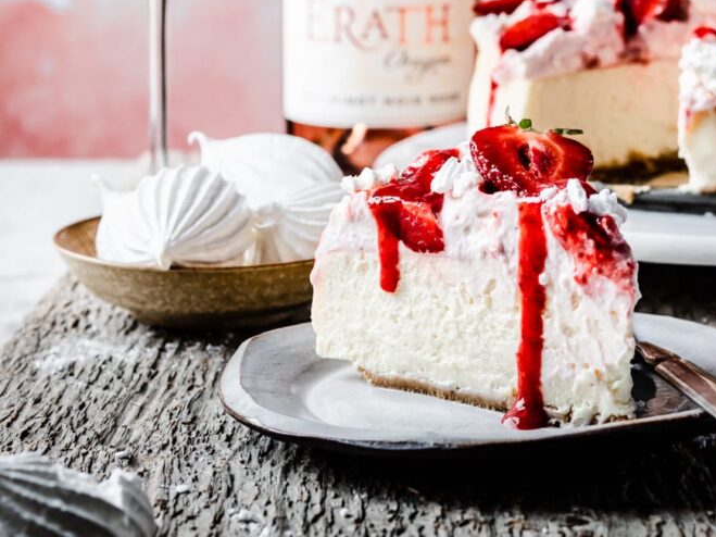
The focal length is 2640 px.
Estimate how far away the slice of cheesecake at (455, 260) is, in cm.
77.5
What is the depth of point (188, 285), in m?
0.849
